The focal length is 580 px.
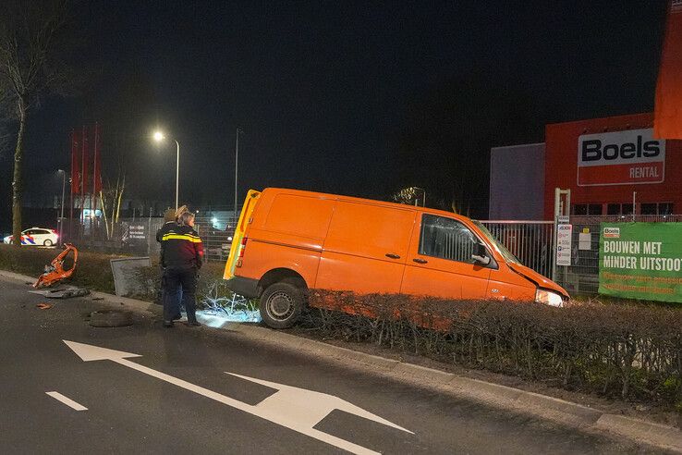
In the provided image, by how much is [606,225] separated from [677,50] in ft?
12.8

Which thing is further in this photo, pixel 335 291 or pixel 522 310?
pixel 335 291

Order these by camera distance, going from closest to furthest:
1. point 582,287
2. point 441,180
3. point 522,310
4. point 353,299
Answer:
point 522,310 < point 353,299 < point 582,287 < point 441,180

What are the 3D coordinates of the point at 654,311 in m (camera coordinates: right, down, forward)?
(3.51, 0.94, 6.54)

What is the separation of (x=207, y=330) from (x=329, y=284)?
210cm

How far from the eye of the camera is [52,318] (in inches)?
393

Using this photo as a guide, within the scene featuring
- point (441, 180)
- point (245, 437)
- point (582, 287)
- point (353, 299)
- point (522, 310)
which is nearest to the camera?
point (245, 437)

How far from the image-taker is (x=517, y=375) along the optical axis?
6.29 meters

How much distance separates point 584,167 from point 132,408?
20.2 metres

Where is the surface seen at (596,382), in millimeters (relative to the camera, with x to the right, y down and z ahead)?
(2580, 1563, 5895)

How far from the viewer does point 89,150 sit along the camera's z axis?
3594 cm

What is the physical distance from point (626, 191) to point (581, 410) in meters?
17.6

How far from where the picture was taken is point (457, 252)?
320 inches

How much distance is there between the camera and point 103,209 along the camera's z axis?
37812 millimetres

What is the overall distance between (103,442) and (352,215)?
4987 millimetres

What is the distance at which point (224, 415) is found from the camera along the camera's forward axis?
5.14 m

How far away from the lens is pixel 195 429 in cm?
477

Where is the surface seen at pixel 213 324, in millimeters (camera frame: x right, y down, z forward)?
(-2051, 1559, 9422)

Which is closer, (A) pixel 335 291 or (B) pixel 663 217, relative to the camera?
(A) pixel 335 291

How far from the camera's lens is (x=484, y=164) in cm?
4316

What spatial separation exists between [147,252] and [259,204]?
64.4ft

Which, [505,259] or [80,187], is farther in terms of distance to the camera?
[80,187]

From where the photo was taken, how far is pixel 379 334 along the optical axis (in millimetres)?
7730
